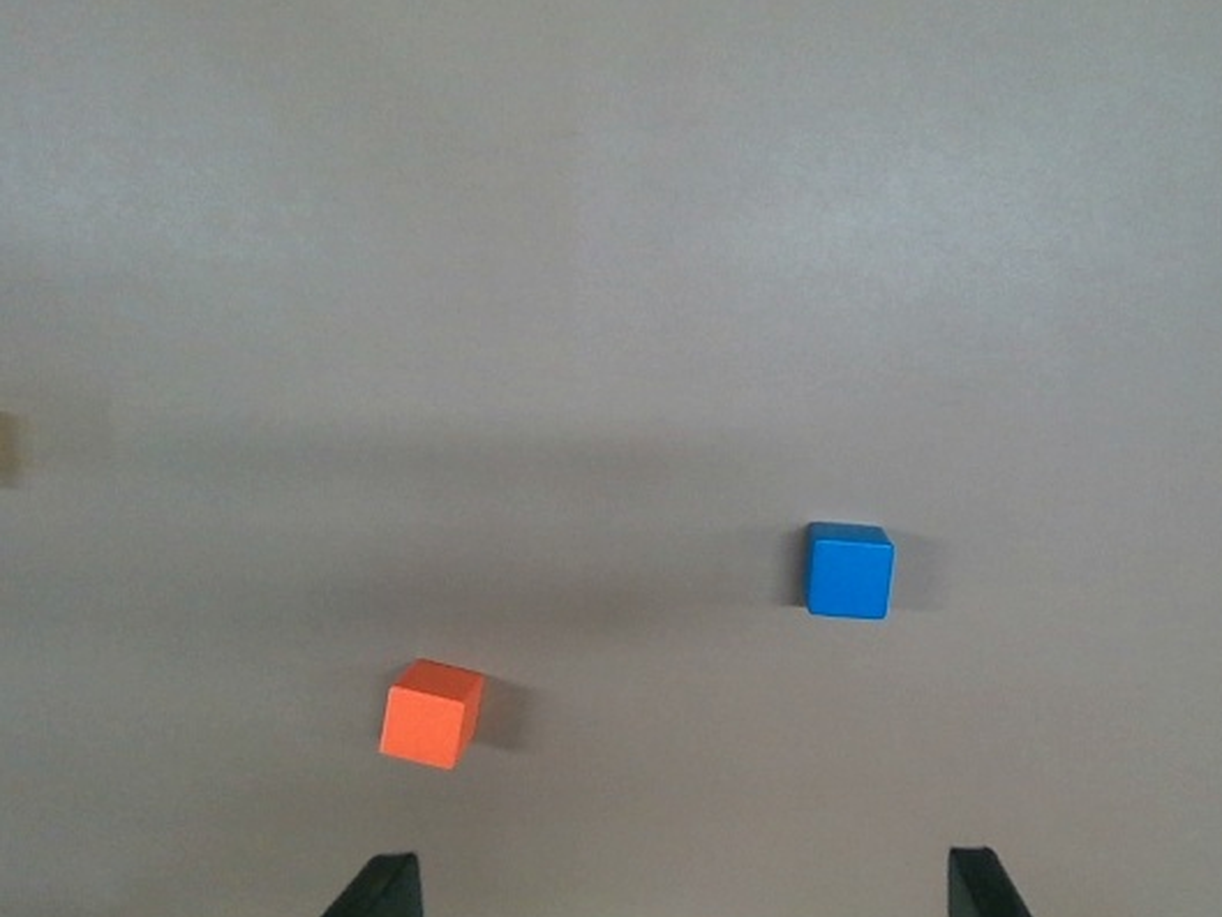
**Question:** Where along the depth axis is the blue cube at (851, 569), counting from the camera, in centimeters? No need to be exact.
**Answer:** Roughly 55 centimeters.

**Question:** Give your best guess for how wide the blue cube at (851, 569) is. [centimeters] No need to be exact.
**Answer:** Roughly 5 centimeters.

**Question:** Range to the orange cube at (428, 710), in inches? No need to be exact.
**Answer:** Roughly 23 inches.

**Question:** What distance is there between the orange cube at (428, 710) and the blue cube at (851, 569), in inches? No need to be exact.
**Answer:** Roughly 11 inches.

